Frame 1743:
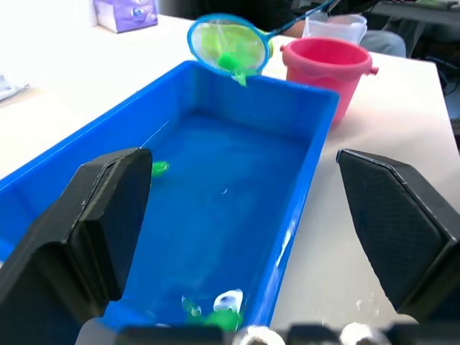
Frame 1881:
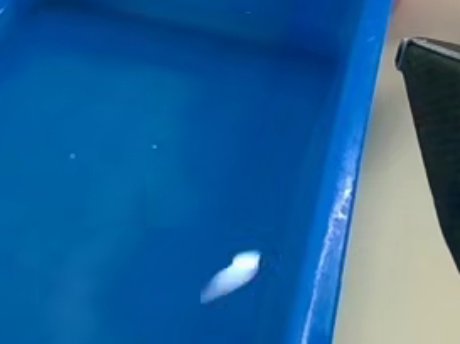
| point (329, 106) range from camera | 30.9 cm |
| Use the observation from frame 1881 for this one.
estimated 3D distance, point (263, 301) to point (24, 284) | 8.3 cm |
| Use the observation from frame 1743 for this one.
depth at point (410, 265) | 6.4 cm |
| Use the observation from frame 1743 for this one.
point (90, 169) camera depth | 6.9 cm |
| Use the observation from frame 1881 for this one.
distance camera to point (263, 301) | 23.5 cm |
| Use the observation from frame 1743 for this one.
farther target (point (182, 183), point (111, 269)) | point (182, 183) |
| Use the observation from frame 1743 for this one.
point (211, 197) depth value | 26.8 cm |
